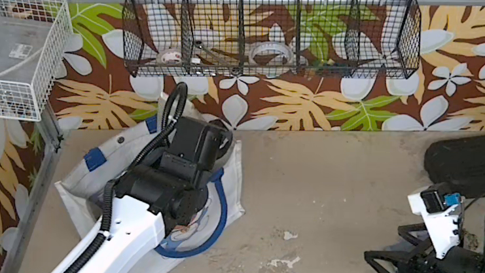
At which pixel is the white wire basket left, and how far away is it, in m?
(3, 48), 0.881 m
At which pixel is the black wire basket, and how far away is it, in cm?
(188, 22), 98.6 cm
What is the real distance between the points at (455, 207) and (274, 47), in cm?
54.4
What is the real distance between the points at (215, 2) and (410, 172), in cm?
60.7
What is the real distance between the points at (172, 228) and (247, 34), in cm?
57.3
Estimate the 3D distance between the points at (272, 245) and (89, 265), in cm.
58.3
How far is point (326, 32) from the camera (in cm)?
101.5
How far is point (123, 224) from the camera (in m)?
0.525
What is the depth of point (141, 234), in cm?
52.2
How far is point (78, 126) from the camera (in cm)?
126.0
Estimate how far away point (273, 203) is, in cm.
109.0
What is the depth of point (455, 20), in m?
1.023
